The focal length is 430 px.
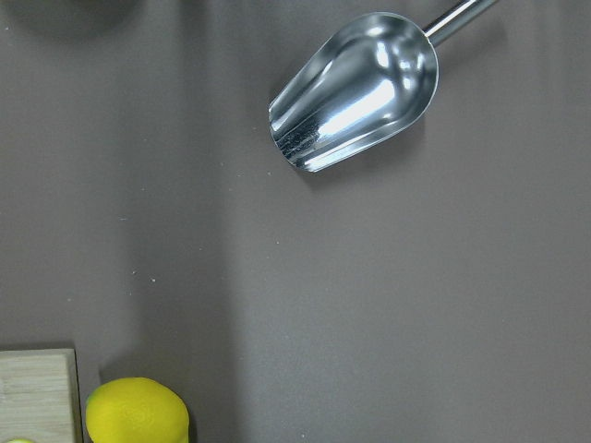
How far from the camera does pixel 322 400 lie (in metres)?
0.39

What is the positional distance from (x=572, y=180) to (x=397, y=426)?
0.28m

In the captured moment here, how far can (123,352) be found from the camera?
0.39 metres

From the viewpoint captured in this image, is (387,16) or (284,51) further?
(284,51)

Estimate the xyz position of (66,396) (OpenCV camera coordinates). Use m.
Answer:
(-0.205, 0.157, 0.379)

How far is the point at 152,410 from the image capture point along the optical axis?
34.7 cm

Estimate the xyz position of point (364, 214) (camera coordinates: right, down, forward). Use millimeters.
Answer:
(62, -5, 388)

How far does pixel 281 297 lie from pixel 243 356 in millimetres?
65

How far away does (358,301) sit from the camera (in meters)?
0.39

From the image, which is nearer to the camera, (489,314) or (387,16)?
(387,16)

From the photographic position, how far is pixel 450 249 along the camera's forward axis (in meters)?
0.39

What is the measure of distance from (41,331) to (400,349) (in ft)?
1.08

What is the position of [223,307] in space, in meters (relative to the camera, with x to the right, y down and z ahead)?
(-0.066, 0.080, 0.390)

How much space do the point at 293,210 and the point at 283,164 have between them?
0.04 metres

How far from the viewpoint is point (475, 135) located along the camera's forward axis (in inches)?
15.21

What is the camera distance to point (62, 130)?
38.5cm

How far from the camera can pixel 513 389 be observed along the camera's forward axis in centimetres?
39.4

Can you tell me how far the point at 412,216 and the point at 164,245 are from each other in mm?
227

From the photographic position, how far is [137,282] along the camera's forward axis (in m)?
0.39

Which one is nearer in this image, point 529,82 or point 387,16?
point 387,16

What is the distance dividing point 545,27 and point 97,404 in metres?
0.51
